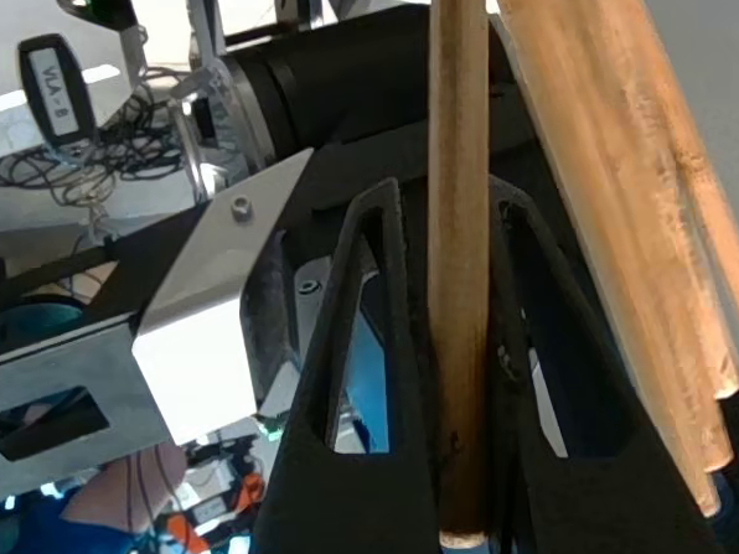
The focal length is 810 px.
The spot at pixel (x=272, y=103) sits 38.7 cm from the camera.
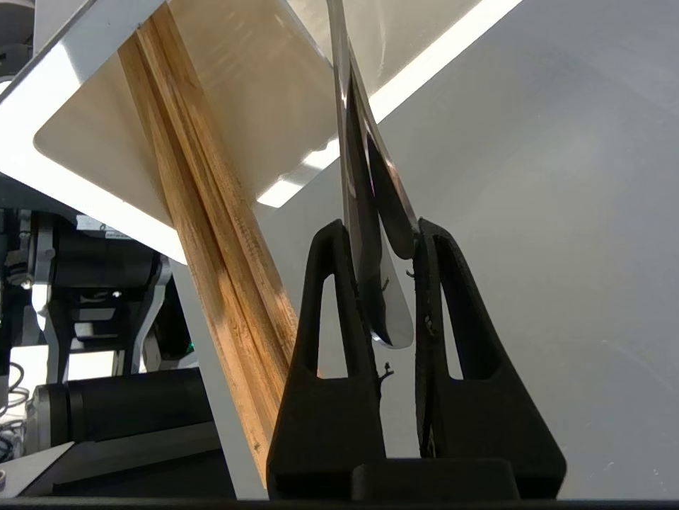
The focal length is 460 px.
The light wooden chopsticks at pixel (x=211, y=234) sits 14.1 cm from the camera.
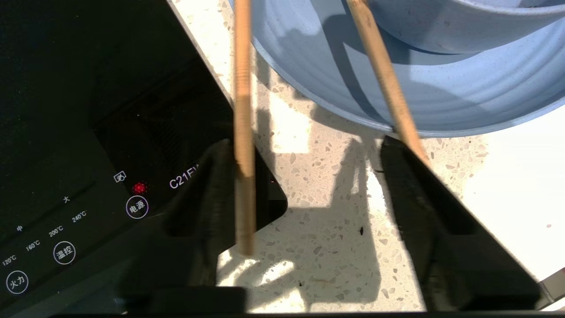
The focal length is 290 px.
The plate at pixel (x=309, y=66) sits 14.1 cm from the camera.
